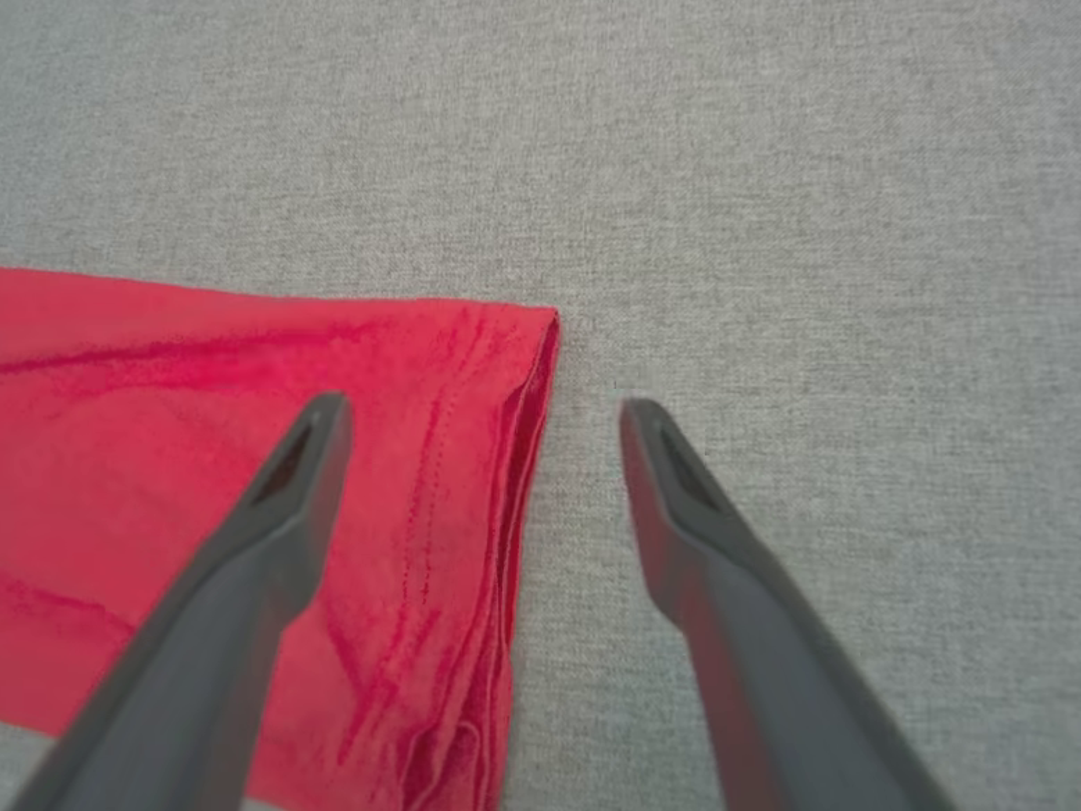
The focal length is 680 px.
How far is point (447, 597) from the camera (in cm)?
16.1
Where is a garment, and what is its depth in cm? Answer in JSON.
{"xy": [404, 633], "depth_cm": 16.2}
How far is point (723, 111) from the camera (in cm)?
18.2
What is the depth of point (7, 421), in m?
0.206
